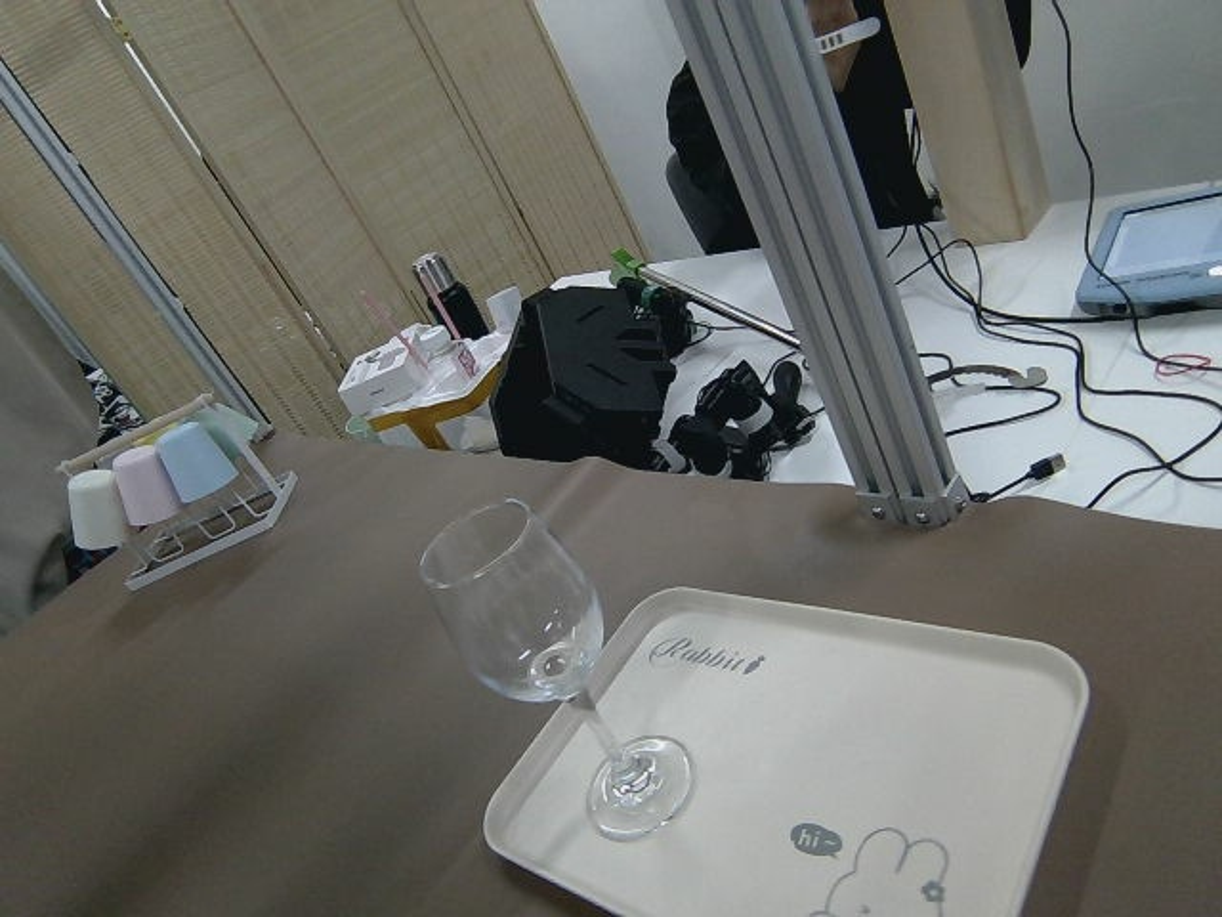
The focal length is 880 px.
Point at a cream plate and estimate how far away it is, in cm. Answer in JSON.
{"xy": [879, 744], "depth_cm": 47.7}
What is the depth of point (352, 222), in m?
2.161
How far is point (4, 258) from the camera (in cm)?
172.5
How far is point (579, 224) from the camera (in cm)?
262.4
